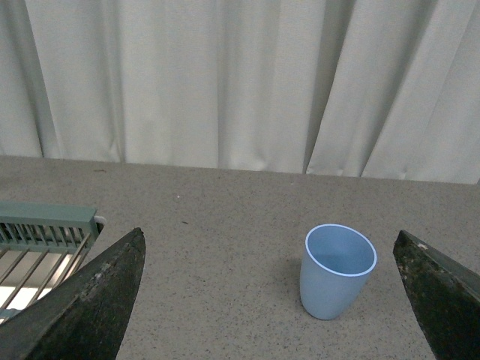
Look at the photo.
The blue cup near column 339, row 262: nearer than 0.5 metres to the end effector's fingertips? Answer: Yes.
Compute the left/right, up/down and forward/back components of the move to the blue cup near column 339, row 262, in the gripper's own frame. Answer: Right 0.119 metres / down 0.212 metres / forward 0.205 metres.
